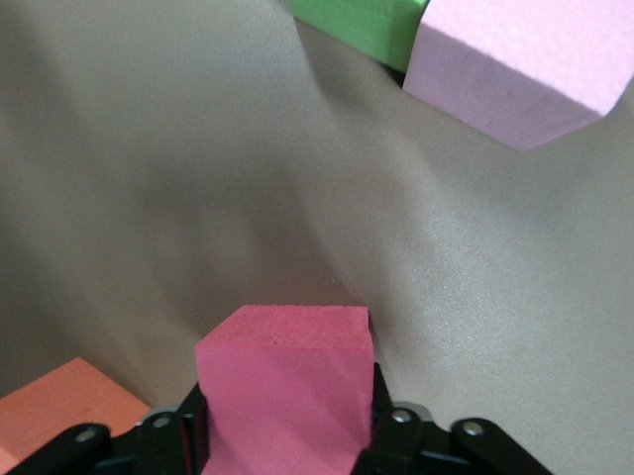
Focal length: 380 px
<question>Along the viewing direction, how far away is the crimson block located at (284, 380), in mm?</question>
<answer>Around 124mm</answer>
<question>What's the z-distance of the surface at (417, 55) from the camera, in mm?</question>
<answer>Around 132mm</answer>
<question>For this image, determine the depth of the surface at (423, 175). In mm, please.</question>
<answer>Around 170mm</answer>
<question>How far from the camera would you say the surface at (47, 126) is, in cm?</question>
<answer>Around 19cm</answer>
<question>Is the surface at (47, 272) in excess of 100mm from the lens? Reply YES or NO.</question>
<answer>YES</answer>
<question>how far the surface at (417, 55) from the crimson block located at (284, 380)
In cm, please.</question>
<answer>Around 12cm</answer>
